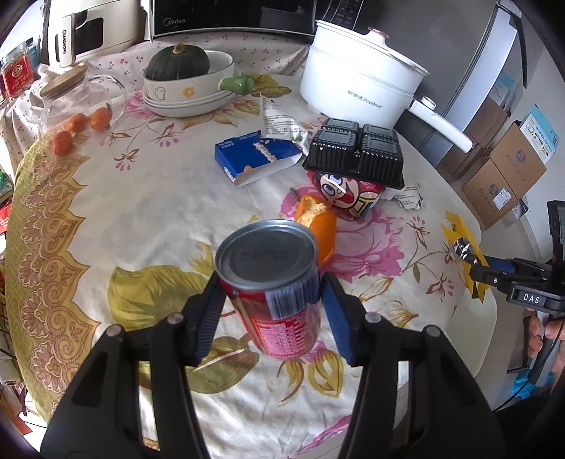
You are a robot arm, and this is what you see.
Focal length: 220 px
Checking the surface at (x=172, y=270) against the surface at (x=361, y=208), the one with less depth is the surface at (x=172, y=270).
The distance from the camera to the surface at (x=124, y=138) comes out to 251 mm.
The surface at (x=205, y=195) has a depth from the camera of 227 mm.
